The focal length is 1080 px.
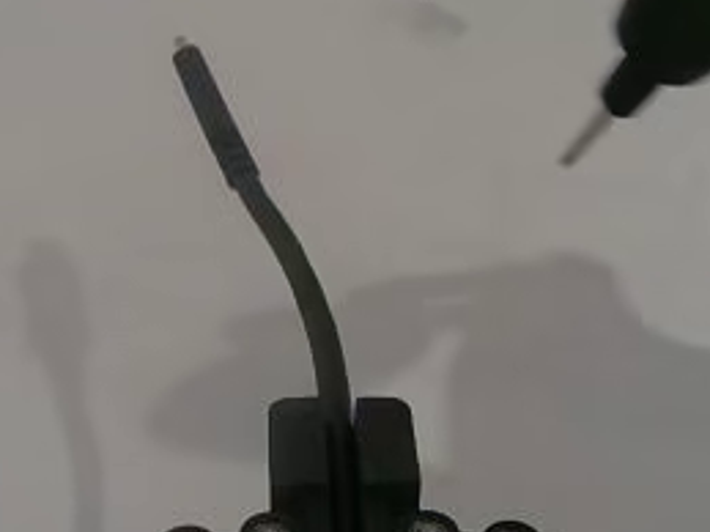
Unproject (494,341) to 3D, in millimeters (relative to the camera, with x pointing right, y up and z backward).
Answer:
(35, -20, -277)

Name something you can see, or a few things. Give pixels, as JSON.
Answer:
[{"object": "cable", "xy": [300, 259]}]

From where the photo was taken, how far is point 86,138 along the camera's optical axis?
0.301 metres

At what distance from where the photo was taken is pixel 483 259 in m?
0.291

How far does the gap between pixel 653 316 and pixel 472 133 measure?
0.243 feet

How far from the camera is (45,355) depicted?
0.261 m

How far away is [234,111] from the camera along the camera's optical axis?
312 mm

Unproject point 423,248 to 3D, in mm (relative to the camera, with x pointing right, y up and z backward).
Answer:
(18, 4, -290)

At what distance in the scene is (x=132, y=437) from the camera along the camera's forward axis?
24.9 centimetres

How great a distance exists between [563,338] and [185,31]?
0.146m

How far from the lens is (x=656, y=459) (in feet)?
0.857

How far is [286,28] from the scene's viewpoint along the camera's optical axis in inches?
13.13

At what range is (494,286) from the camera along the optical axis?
28.6 cm

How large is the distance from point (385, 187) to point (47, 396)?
10.8 centimetres

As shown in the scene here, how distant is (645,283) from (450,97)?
79mm
